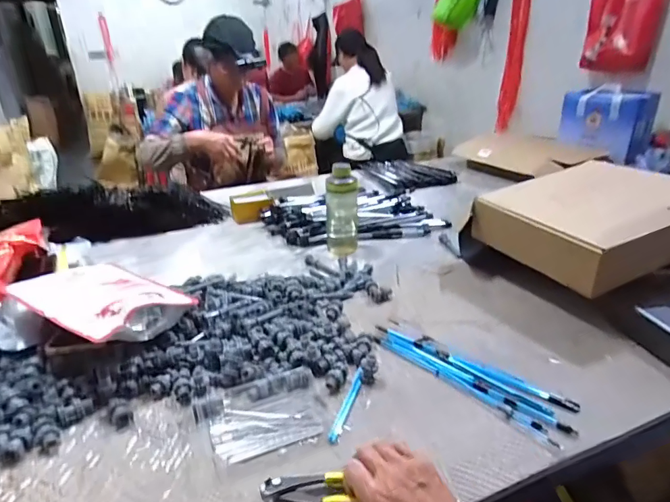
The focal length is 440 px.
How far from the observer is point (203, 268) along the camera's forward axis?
2.996 feet

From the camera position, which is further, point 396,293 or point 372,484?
point 396,293

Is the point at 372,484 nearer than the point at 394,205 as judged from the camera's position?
Yes

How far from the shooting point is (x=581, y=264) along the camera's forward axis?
0.644 m

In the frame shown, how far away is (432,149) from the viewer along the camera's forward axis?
2379mm

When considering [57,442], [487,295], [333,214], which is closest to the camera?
[57,442]

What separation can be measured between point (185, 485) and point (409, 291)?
48.7 cm

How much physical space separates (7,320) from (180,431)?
310mm

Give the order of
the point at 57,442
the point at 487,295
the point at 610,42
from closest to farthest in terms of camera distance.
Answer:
the point at 57,442 → the point at 487,295 → the point at 610,42

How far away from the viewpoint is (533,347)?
643mm

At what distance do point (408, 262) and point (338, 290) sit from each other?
19.0 cm

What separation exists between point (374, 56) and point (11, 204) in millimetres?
1575

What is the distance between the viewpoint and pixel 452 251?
94.0 centimetres

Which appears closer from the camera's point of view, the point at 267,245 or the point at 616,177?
the point at 616,177

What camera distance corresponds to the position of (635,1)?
1.315 m

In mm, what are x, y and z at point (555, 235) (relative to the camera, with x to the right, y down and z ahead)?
(333, -23, 672)

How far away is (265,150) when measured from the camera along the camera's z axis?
1.430 m

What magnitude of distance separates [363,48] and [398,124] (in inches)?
14.92

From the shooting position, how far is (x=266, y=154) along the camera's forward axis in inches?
56.76

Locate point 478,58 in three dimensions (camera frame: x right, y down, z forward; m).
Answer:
(0.664, -0.893, 2.053)

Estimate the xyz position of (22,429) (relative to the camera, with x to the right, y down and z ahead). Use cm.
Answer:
(-36.1, 20.6, 50.2)

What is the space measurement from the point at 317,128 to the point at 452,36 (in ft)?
2.510

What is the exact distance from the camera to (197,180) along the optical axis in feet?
5.191
